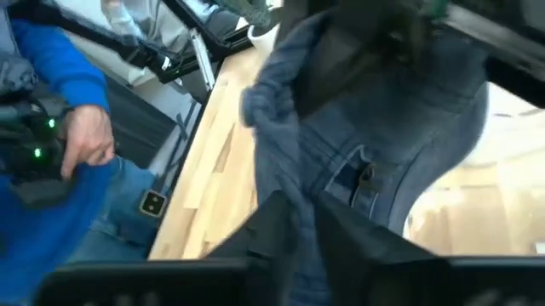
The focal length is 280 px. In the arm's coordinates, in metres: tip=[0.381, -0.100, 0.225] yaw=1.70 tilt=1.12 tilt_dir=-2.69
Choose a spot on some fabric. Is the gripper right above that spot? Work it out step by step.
Fabric: pixel (394, 132)
Spot straight below the gripper: (303, 200)
Error right in the image ≈ 0.038 m
Error up in the image ≈ 0.039 m
Image right, in the arm's axes = (cos(yaw), sin(yaw)) = (cos(1.70), sin(1.70)) = (-0.129, 0.992)
Image up, in the arm's axes = (-sin(yaw), cos(yaw)) = (-0.992, -0.129)
Move = error right * image right + error up * image up = 0.038 * (-0.129, 0.992) + 0.039 * (-0.992, -0.129) = (-0.044, 0.033) m
New position = tip + move = (0.381, -0.100) + (-0.044, 0.033) = (0.337, -0.067) m
Length of the move = sqrt((-0.044)^2 + 0.033^2) = 0.055 m
Lined up (within 0.02 m)? 0.055 >= 0.02, so no
